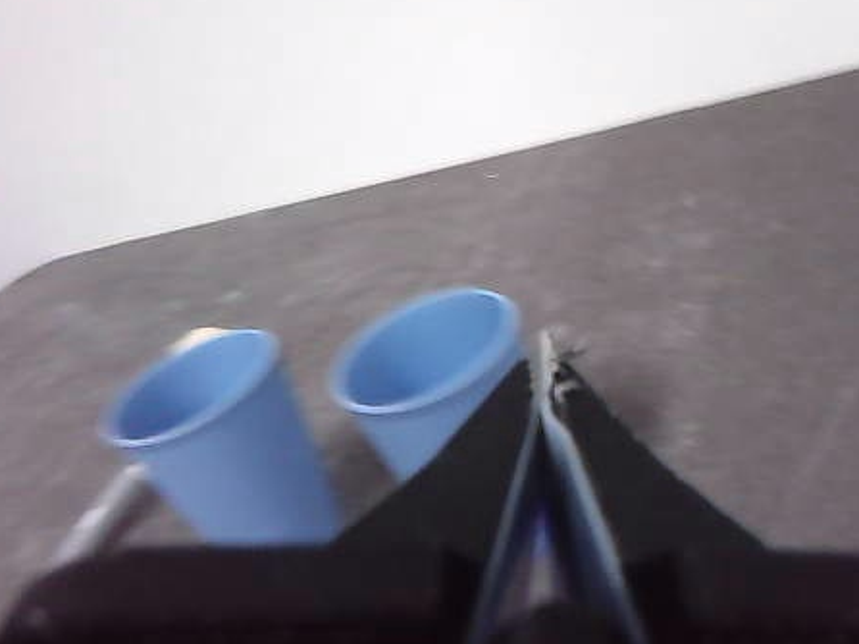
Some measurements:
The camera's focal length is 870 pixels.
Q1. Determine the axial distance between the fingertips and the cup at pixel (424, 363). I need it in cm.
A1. 24.3 cm

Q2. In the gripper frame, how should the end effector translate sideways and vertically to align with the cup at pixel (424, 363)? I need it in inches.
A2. left: 2.2 in, then down: 5.6 in

